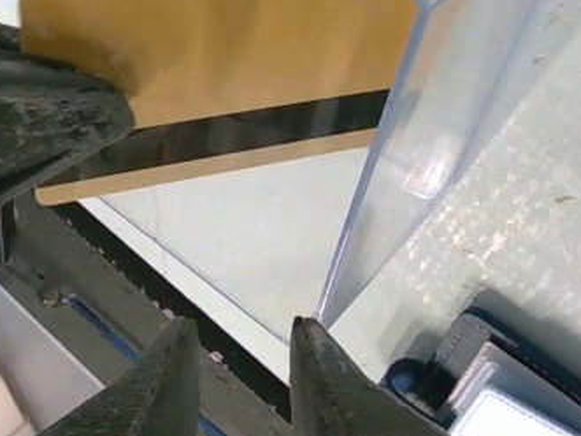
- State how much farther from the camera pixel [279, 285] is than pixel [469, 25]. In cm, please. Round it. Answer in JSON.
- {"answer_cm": 10}
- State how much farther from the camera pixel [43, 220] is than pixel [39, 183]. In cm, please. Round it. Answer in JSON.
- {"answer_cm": 23}
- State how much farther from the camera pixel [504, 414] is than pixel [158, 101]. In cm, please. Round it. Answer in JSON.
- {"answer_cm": 7}
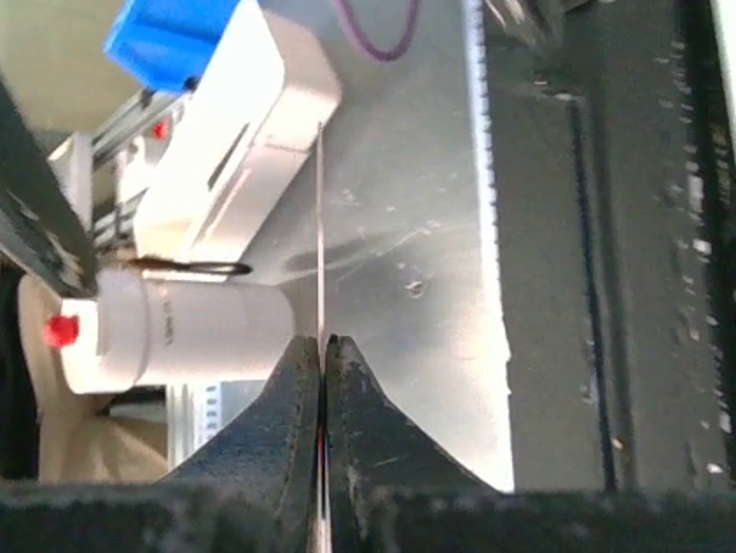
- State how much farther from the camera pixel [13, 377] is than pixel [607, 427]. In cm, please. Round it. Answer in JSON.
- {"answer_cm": 66}
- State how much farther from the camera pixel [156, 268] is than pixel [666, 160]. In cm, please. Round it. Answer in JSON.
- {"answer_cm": 21}
